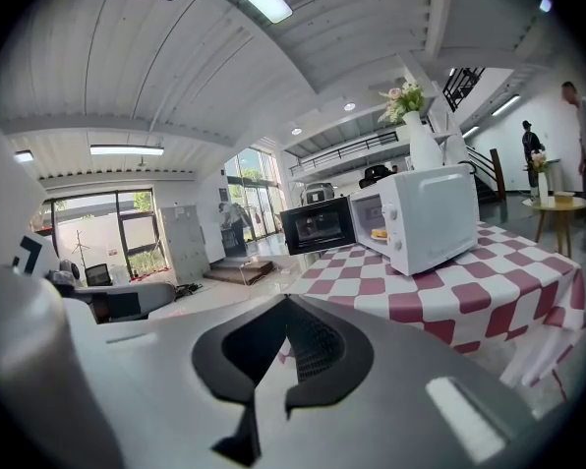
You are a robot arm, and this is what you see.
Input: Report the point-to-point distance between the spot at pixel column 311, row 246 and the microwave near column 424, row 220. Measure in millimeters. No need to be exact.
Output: approx. 527 mm
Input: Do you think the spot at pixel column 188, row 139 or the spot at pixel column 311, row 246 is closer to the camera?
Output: the spot at pixel column 311, row 246
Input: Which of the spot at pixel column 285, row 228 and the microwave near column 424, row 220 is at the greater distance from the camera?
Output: the spot at pixel column 285, row 228
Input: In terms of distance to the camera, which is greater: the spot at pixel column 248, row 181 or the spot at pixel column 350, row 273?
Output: the spot at pixel column 248, row 181
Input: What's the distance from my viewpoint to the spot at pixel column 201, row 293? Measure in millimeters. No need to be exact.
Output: approx. 2347 mm
